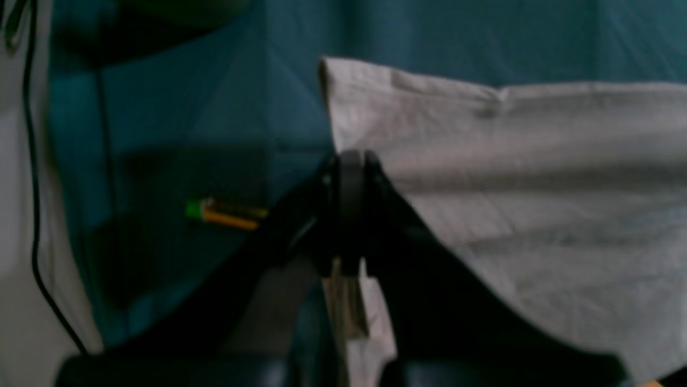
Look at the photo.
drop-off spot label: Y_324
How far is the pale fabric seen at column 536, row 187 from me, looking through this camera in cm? 17.9
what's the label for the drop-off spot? the drop-off spot is labelled Y_324.
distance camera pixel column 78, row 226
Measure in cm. 17.0
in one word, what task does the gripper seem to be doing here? folding
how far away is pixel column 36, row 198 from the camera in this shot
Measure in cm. 16.8
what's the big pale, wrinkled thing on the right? it's a piece of greyish cloth.
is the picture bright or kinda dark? kinda dark
